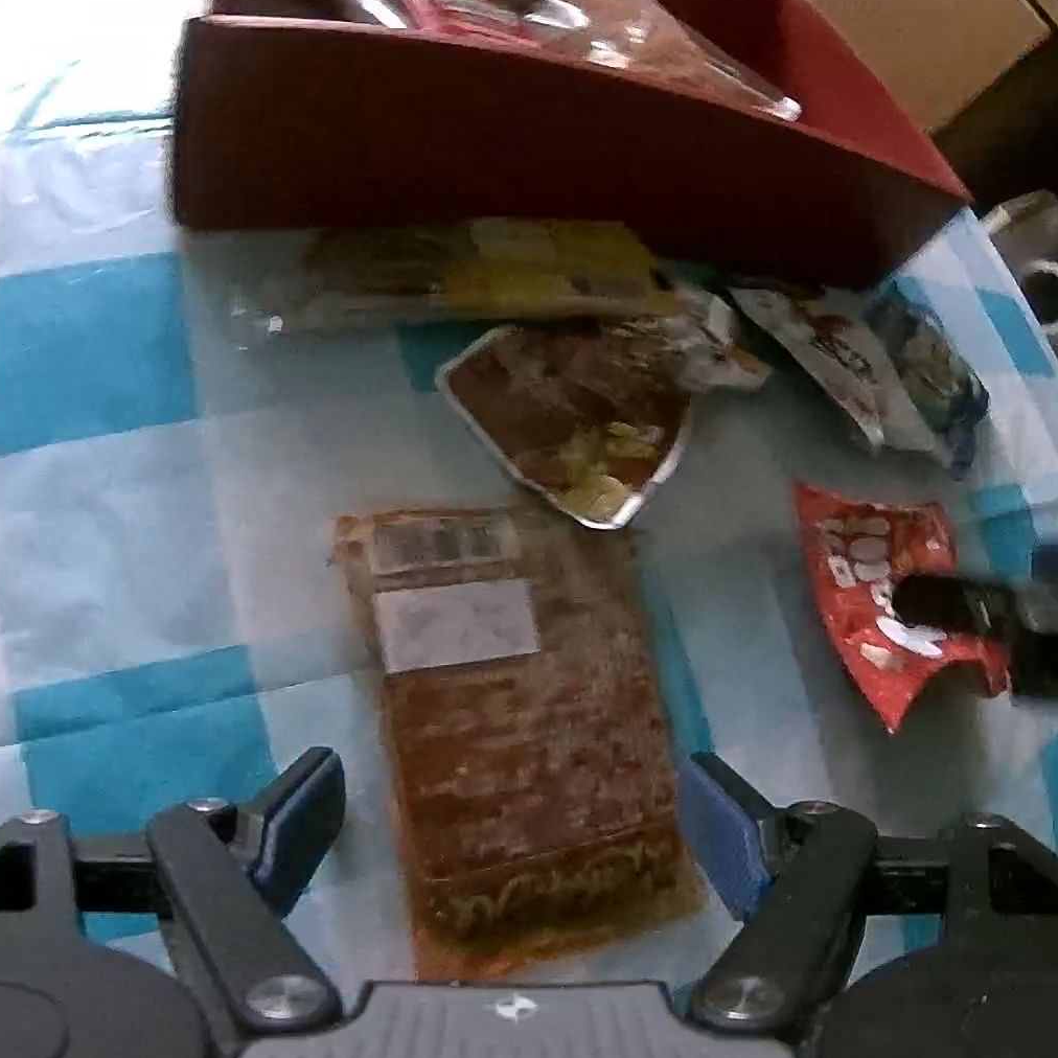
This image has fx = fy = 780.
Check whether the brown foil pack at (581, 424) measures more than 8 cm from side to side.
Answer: no
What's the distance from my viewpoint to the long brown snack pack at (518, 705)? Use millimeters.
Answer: 171
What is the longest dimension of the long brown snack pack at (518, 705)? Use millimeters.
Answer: 105
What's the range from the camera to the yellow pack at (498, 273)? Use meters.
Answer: 0.200
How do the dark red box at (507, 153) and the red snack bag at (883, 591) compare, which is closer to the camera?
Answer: dark red box
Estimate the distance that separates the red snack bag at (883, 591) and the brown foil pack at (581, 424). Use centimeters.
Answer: 10.6
